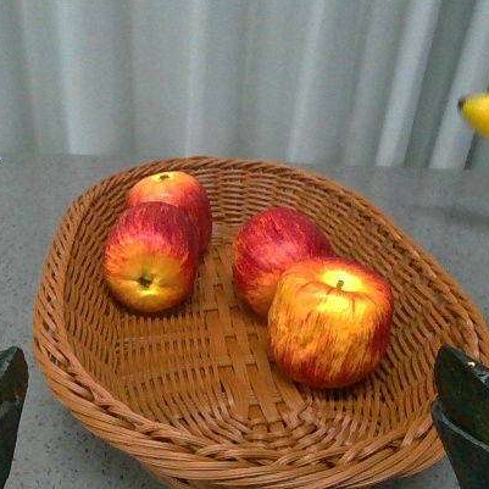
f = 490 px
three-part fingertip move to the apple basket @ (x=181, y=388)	left: 1 centimetre, down: 14 centimetres and forward: 13 centimetres
